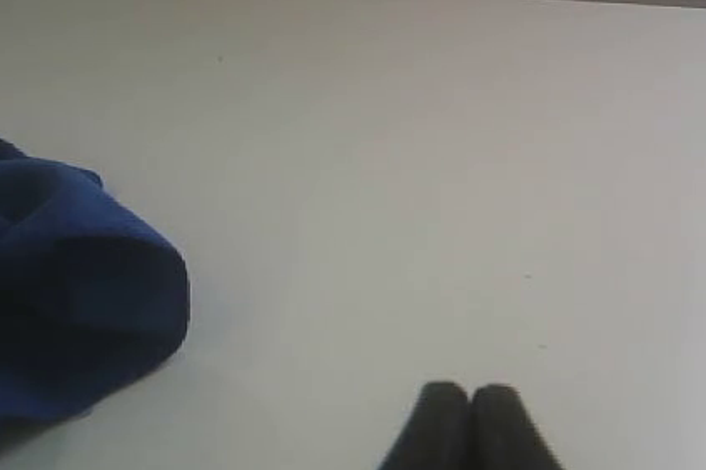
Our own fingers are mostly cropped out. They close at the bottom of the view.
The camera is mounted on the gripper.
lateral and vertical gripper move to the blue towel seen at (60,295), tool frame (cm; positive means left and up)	[15.9, -6.9]
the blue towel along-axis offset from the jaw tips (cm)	20.1
